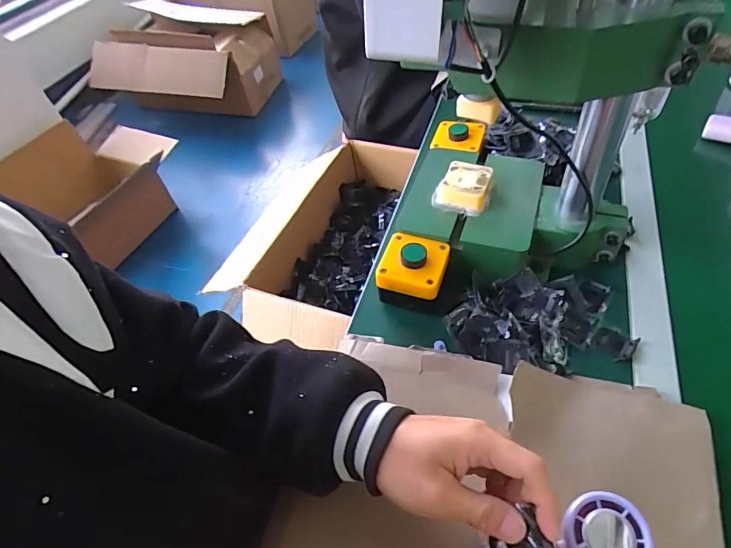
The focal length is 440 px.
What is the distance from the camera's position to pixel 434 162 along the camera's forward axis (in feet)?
1.97

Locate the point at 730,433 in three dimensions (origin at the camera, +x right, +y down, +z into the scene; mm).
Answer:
(502, 220, 548)

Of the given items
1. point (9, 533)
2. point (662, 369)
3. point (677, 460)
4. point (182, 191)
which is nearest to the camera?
point (9, 533)

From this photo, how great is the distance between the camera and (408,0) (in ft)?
1.14

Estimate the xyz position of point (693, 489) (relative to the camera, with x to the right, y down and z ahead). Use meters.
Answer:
(0.267, 0.175, 0.328)

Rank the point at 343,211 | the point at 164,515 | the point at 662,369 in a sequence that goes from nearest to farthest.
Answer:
the point at 164,515, the point at 662,369, the point at 343,211

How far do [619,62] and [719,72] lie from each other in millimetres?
629

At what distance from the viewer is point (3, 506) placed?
20.8 centimetres

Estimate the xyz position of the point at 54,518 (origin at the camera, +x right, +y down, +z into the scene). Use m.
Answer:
(-0.145, 0.115, 0.223)

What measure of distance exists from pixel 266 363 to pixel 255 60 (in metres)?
2.17

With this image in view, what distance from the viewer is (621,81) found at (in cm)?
31.1

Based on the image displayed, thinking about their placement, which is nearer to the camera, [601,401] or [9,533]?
[9,533]

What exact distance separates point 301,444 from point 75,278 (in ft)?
0.57

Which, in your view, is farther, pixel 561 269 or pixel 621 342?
pixel 561 269

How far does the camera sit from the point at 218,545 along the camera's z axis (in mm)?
331

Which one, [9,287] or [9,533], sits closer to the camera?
[9,533]

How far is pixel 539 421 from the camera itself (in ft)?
1.22

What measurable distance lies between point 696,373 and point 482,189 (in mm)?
431

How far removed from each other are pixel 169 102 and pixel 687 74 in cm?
229.7

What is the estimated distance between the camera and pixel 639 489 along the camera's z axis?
1.116ft

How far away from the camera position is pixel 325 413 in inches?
12.27

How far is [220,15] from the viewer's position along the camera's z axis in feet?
7.06

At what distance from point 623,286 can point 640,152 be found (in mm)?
268
